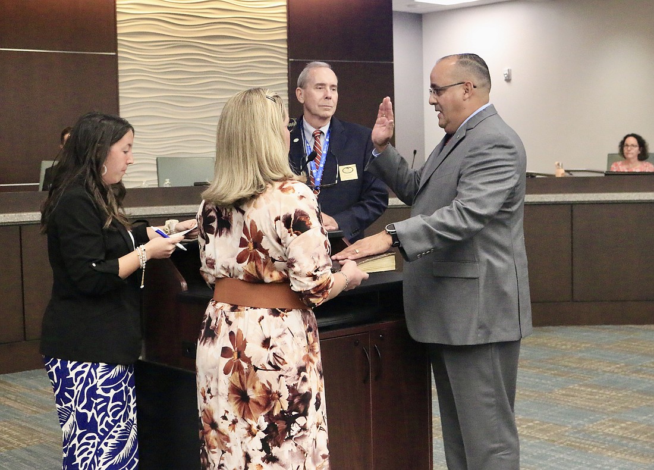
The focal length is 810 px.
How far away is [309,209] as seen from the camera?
2033 millimetres

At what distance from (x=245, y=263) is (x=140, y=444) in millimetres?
949

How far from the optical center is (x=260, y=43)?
350 inches

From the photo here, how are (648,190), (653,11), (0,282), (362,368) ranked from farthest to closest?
(653,11) → (648,190) → (0,282) → (362,368)

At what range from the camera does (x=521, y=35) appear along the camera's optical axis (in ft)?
39.1

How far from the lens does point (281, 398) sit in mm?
2088

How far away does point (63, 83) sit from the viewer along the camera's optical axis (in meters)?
7.86

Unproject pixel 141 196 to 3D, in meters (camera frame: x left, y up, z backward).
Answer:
(1.33, 0.28, -5.81)

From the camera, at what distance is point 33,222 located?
550 centimetres

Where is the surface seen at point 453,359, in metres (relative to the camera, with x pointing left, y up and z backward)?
(-0.40, -0.39, -2.56)

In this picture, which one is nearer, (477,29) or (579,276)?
(579,276)

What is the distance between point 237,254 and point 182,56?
700 centimetres

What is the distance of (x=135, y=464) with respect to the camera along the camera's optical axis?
2.55 metres

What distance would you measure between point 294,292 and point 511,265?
30.8 inches

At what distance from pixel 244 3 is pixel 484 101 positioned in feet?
22.0

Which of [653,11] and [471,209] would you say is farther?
[653,11]

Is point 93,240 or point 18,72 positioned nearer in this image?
point 93,240

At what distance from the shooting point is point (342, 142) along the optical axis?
3.35 meters

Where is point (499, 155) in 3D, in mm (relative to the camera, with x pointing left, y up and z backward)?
(-529, 243, -2471)

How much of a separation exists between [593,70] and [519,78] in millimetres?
1168

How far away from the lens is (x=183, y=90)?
872 cm

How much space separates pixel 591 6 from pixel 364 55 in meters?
3.85

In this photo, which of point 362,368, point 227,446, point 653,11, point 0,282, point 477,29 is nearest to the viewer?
point 227,446
